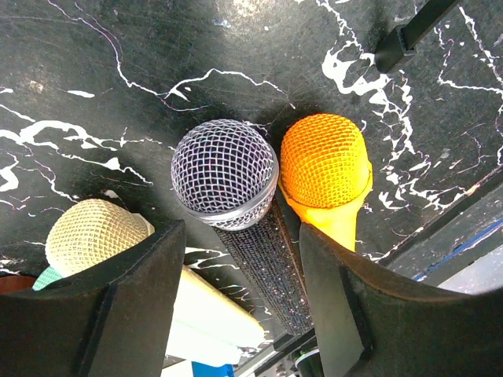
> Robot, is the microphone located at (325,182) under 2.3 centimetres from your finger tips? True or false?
false
